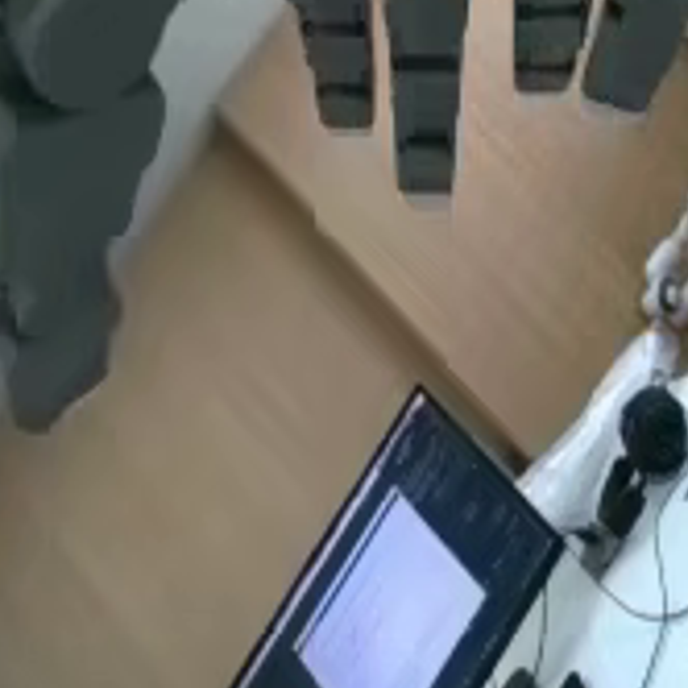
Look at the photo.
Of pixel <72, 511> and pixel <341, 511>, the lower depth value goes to pixel <341, 511>.
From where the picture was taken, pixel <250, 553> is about 2.7 m away.
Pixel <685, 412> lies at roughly 0.9 m from the camera.
